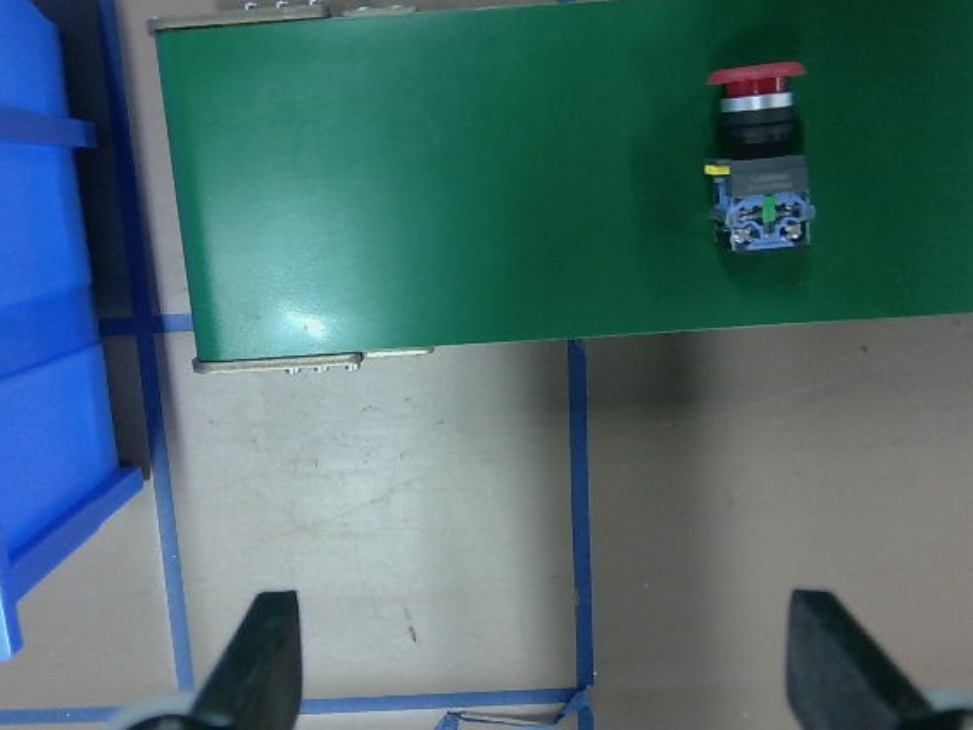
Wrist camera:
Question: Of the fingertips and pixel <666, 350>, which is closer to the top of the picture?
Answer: Pixel <666, 350>.

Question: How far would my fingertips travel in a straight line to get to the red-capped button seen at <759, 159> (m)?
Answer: About 0.249m.

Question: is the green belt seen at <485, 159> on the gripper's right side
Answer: No.

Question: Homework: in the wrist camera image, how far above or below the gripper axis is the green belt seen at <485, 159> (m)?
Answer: Up 0.106m.

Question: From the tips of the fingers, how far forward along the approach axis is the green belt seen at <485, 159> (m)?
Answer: About 0.215m.

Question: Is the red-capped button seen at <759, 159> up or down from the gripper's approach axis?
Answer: Up.

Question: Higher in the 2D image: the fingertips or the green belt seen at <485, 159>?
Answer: The green belt seen at <485, 159>.

